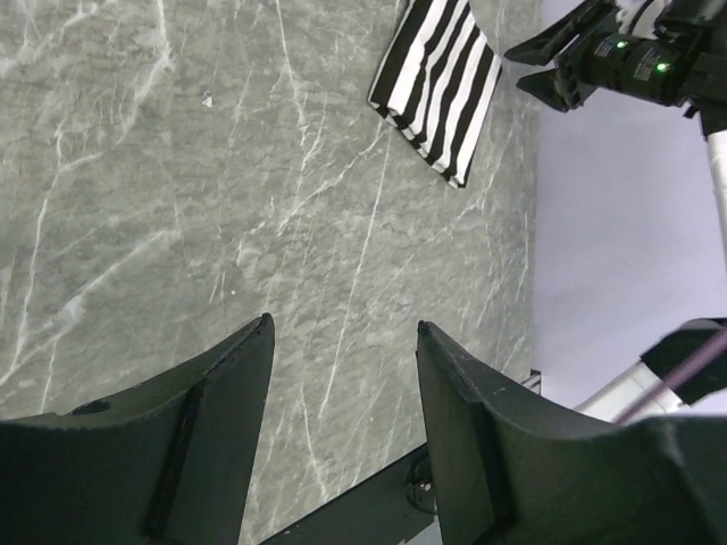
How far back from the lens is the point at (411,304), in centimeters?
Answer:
roughly 56.4cm
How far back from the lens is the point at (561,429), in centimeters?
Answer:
roughly 6.3cm
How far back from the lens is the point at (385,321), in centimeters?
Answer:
roughly 53.2cm
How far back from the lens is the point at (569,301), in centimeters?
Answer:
roughly 78.9cm
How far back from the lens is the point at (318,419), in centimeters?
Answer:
roughly 47.4cm
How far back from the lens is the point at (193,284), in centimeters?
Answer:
roughly 36.4cm
